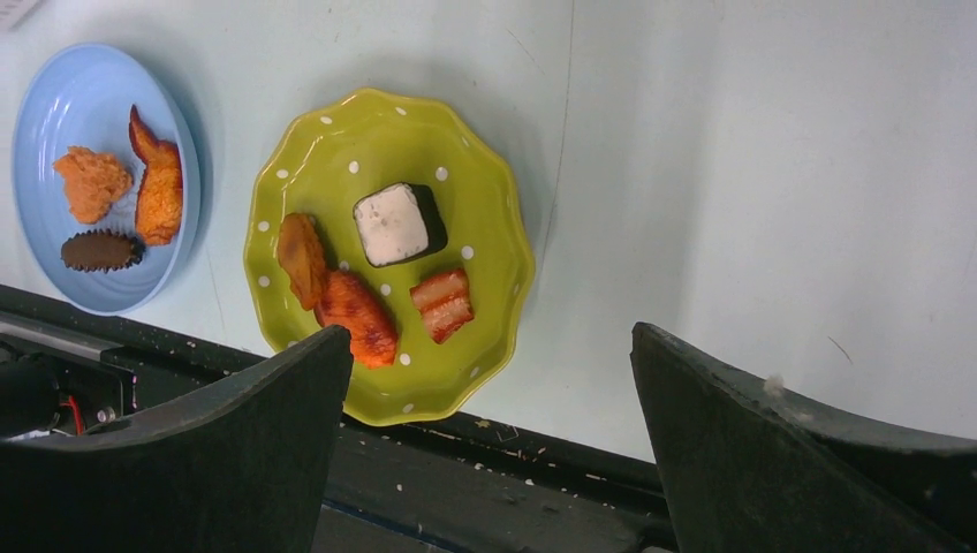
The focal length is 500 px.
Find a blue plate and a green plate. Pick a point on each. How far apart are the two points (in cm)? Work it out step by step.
Blue plate: pixel (90, 83), depth ≈ 37.7 cm
Green plate: pixel (385, 138), depth ≈ 29.2 cm
Gap across the image ≈ 25.5 cm
Depth gap = 37.7 - 29.2 = 8.5 cm
Total distance = √(gap across the image² + depth gap²) = √(25.5² + 8.5²) = 26.9 cm
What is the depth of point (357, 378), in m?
0.311
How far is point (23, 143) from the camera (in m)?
0.395
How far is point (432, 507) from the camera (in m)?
0.314
